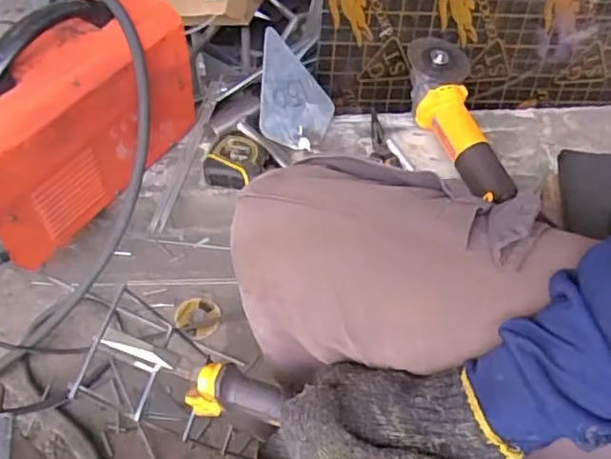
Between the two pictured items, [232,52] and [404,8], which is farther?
[232,52]

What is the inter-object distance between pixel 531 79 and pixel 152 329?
74.4cm

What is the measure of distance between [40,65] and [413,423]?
0.58 meters

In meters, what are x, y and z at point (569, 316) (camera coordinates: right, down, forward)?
(0.124, 0.041, 0.289)

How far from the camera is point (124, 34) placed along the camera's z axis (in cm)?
72.1

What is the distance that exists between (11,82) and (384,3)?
0.55 m

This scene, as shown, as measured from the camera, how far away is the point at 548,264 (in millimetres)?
335

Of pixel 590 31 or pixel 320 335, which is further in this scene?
pixel 590 31

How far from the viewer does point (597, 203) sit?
621 millimetres

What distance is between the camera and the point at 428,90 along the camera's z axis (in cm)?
89.9

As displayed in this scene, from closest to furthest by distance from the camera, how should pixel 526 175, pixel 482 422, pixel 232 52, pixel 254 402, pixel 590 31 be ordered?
pixel 482 422
pixel 254 402
pixel 526 175
pixel 590 31
pixel 232 52

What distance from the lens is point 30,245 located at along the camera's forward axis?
28.30 inches

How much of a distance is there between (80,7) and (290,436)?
58.4cm

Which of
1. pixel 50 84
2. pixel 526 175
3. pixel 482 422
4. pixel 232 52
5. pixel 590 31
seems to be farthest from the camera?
pixel 232 52

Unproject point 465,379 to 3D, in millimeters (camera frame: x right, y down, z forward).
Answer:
(83, 78, 320)

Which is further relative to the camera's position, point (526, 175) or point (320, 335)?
point (526, 175)

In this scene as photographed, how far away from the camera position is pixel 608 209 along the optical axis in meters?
0.61

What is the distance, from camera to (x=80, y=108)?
687 millimetres

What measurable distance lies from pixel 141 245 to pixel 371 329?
621 millimetres

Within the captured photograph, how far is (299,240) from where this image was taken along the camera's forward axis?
0.36 m

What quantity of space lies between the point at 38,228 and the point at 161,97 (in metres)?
0.23

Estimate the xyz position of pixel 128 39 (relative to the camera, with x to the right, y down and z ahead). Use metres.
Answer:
(-0.208, -0.222, 0.720)

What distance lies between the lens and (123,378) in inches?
31.33
